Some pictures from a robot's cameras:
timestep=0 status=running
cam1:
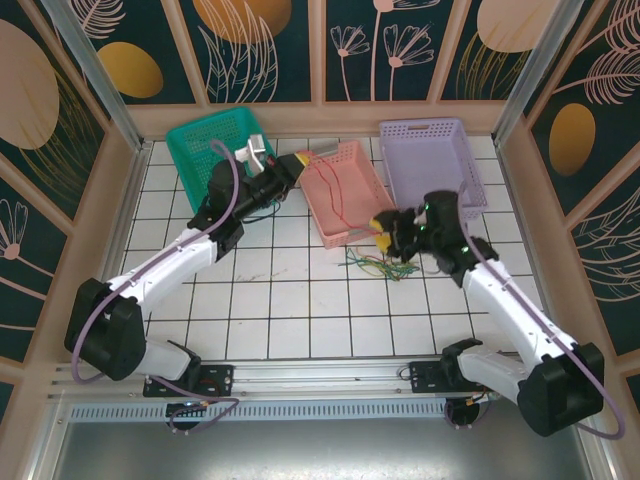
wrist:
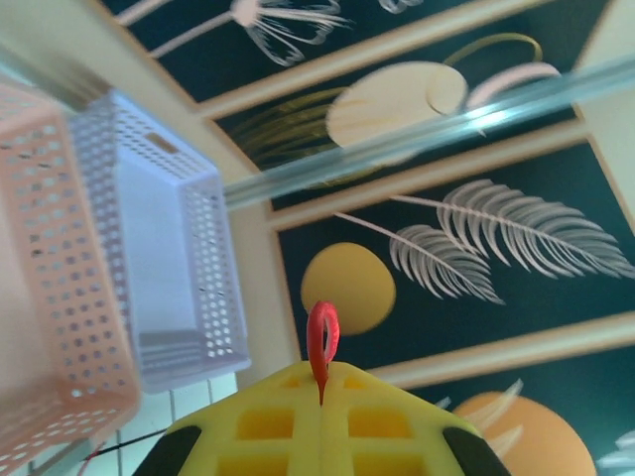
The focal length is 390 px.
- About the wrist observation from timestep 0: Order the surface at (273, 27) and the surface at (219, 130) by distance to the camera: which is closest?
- It looks like the surface at (273, 27) is nearer.
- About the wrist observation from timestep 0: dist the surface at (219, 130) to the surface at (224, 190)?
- About 0.21 m apart.
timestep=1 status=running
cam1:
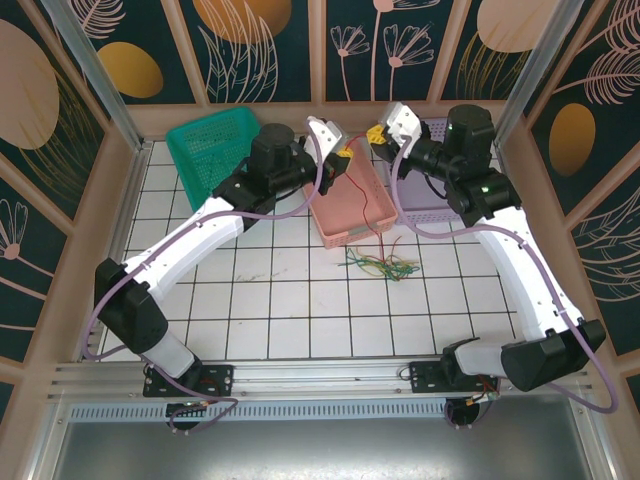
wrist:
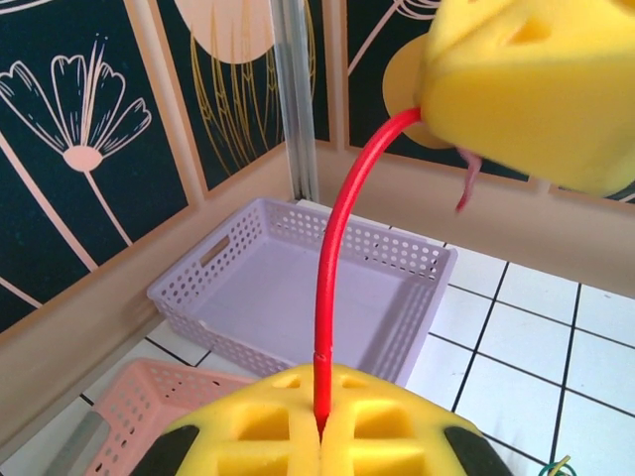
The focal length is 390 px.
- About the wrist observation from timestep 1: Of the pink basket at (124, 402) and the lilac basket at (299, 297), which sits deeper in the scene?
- Looks like the lilac basket.
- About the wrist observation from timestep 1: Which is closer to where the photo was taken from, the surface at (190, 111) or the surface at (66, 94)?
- The surface at (66, 94), I think.
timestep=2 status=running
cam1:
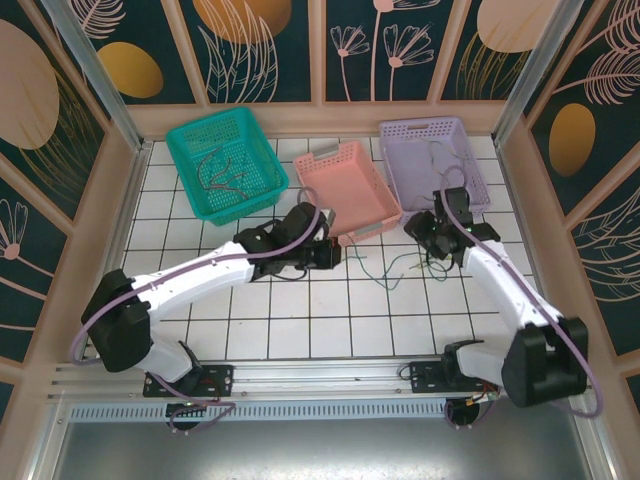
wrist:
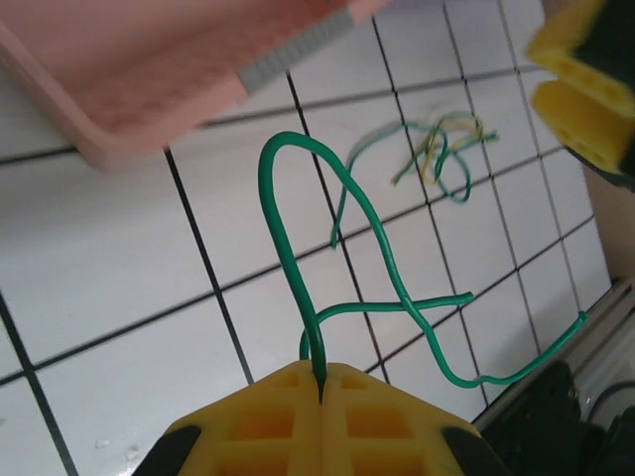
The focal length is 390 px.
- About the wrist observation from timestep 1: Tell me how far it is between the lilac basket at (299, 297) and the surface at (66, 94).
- Estimated: 0.38 m.
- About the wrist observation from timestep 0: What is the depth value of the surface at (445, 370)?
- It's about 0.68 m away.
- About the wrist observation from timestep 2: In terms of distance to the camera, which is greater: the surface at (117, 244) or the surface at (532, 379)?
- the surface at (532, 379)
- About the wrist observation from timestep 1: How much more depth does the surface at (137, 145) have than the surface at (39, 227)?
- Approximately 0.07 m.
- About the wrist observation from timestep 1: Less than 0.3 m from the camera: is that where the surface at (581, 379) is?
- no
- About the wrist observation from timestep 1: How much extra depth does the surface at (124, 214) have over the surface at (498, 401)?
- About 0.07 m further away.
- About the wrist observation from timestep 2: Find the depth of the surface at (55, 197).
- 0.20 m or so.
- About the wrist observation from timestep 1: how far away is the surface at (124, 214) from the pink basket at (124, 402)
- Just about 0.23 m.
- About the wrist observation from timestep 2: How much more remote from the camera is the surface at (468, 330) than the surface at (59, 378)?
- The surface at (468, 330) is farther by 0.16 m.
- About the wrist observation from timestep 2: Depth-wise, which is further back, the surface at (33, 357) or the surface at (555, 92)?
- Looks like the surface at (555, 92).
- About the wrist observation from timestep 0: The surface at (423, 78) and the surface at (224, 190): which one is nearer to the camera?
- It's the surface at (423, 78).
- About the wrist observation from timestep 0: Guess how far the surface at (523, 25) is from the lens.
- Its depth is about 0.57 m.
